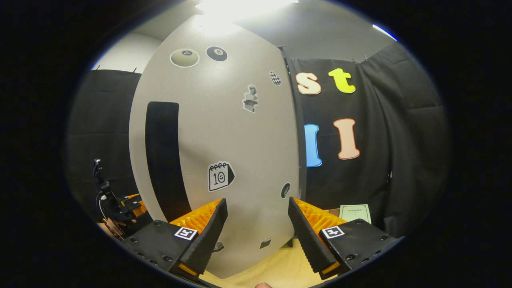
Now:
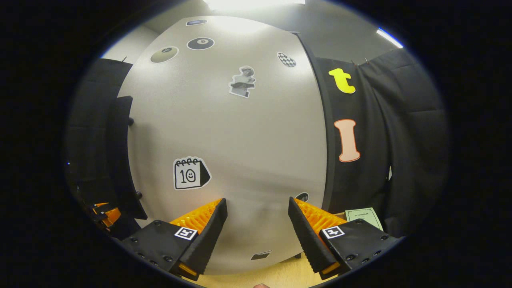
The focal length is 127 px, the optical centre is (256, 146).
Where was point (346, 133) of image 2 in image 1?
[345, 132]
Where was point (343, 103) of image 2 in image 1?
[342, 102]
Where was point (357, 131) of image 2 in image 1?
[356, 129]
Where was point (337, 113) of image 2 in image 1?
[336, 113]
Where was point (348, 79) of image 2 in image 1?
[348, 78]
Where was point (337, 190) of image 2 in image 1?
[337, 185]
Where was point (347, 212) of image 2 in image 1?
[341, 207]
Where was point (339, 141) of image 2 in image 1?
[337, 140]
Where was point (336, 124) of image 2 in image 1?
[335, 123]
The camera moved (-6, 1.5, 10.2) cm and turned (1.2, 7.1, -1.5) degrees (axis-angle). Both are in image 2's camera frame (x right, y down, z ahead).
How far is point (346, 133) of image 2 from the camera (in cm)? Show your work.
Match in image 1: (345, 132)
Lens distortion: too large to triangulate
Depth by eye ≈ 62.5 cm
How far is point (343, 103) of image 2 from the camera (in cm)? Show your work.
Match in image 1: (342, 102)
Lens distortion: too large to triangulate
Depth by eye ≈ 64.3 cm
